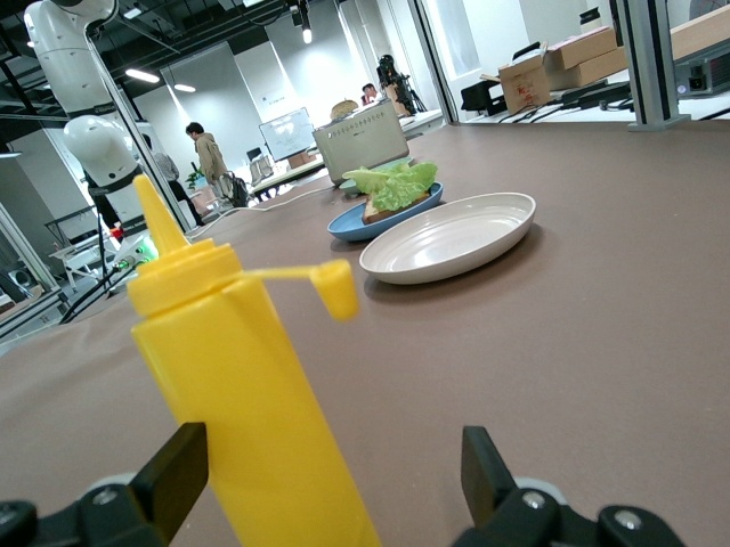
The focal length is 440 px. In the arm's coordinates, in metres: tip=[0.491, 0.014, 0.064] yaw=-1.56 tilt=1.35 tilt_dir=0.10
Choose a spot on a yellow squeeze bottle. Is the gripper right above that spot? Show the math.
Yellow squeeze bottle: at (211, 339)
Where the gripper would land: (338, 436)
Offset right in the picture ≈ -0.012 m
Offset up in the picture ≈ -0.021 m (measured in the arm's xy plane; from this camera angle, the point appears above the landing spot)
Picture right, in the arm's axes = (cos(yaw), sin(yaw)) = (cos(-1.56), sin(-1.56)) = (0.011, -1.000)
Picture up, in the arm's axes = (-sin(yaw), cos(yaw)) = (1.000, 0.011)
Move = offset right * picture right + offset up * picture up = -0.012 * (0.011, -1.000) + (-0.021) * (1.000, 0.011) = (-0.021, 0.012) m
New position = tip + move = (0.491, 0.014) + (-0.021, 0.012) = (0.470, 0.026) m
Length of the move = sqrt((-0.021)^2 + 0.012^2) = 0.024 m
Lined up (within 0.02 m)? 0.024 >= 0.02, so no
